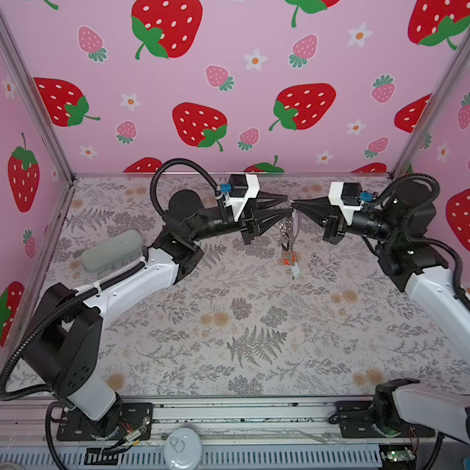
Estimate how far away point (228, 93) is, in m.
1.039
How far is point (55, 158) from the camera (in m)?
1.183
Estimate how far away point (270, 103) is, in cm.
106.5
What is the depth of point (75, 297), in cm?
47.6
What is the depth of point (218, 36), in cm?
90.7
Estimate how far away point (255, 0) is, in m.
0.842
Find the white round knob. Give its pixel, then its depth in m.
(183, 447), 0.677 m
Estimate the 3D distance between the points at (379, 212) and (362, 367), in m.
0.437
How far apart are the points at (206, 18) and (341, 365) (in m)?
0.927
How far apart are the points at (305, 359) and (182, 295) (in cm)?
35.5
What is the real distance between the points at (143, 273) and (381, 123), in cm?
94.0
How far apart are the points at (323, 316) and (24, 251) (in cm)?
86.4
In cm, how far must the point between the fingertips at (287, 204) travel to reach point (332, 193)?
10.8
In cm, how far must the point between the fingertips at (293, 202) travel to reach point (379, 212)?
15.2
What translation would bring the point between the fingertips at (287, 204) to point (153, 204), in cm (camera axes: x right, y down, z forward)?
-24.0, 0.0, -9.5
